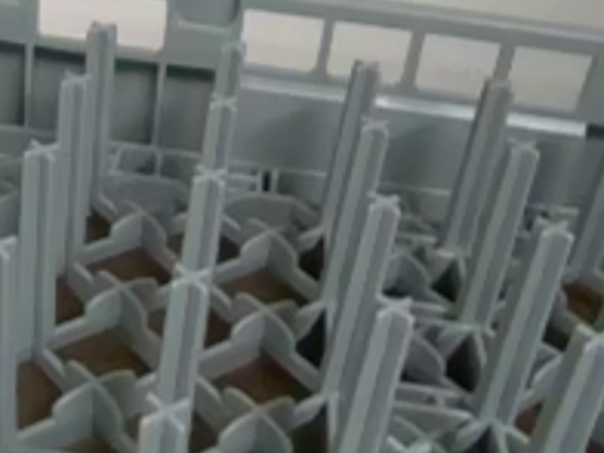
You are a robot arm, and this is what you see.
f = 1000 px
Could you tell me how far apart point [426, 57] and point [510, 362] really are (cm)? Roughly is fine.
30 centimeters.
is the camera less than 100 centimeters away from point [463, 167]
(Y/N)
Y.
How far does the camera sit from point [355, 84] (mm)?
414 millimeters.
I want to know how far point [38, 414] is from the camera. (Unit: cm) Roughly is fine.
33 centimeters.
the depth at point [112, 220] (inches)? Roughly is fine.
17 inches.
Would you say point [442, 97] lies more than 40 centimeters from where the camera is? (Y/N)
Y.
